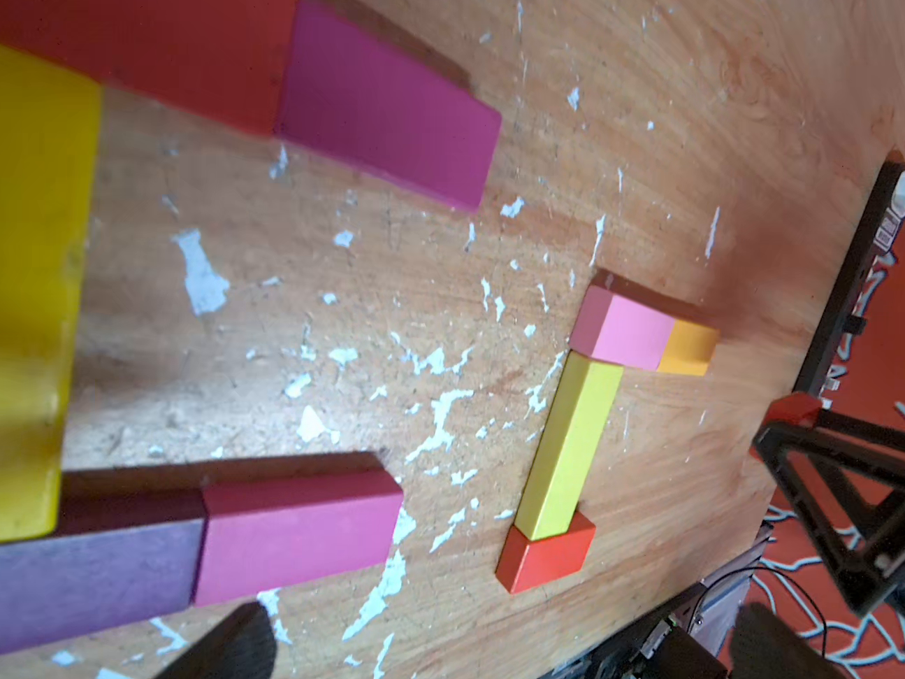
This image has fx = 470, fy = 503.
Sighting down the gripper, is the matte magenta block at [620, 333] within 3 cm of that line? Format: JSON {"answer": false}
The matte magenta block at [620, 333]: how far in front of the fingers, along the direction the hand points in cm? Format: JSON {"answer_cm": 13.7}
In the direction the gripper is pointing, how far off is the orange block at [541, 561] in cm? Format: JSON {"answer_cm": 11.0}
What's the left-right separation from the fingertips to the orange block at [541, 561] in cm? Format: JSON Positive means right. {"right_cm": 2.2}
